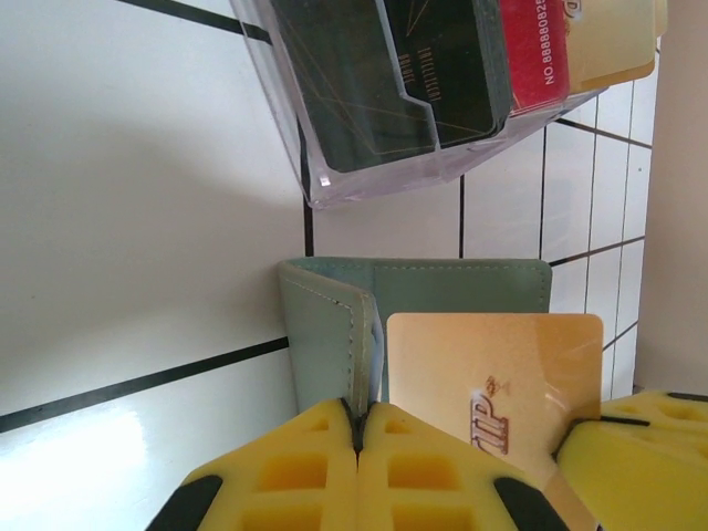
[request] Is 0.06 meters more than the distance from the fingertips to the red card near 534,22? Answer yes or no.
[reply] no
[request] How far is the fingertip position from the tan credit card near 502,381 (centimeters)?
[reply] 4.2 centimeters
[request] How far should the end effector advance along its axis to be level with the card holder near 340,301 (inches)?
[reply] 0.5 inches
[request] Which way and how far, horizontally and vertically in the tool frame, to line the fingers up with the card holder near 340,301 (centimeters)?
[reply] left: 0.4 centimeters; up: 2.3 centimeters
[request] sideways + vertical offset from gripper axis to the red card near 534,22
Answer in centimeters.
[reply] right: 5.8 centimeters; up: 8.1 centimeters
